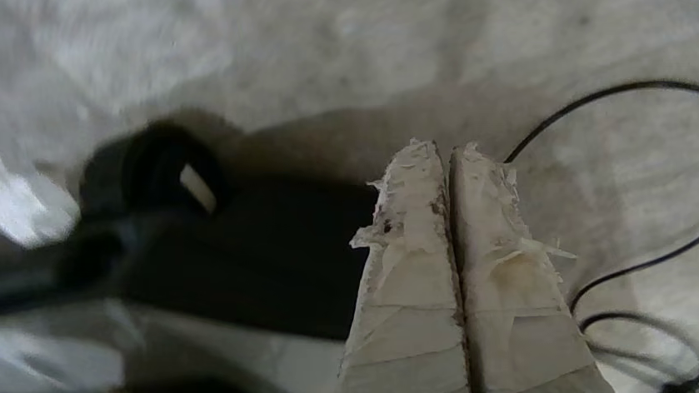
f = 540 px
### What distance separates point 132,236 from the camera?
39.3 centimeters.

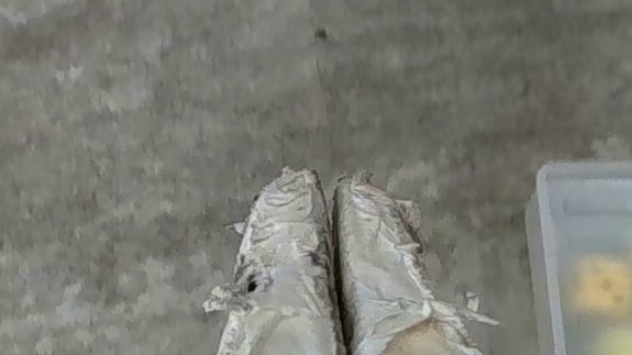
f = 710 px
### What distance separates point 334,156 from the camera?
73.0 centimeters.

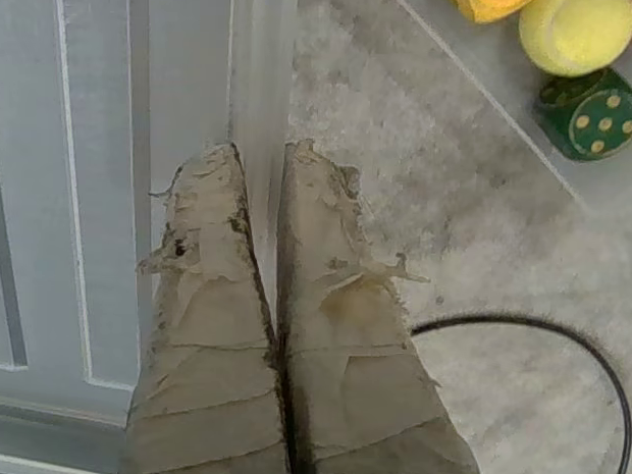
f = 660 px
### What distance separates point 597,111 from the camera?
45.0 centimeters.

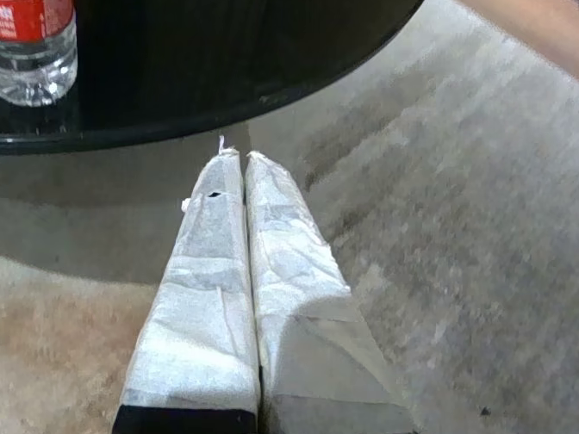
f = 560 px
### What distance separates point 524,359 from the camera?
89.7 centimeters.

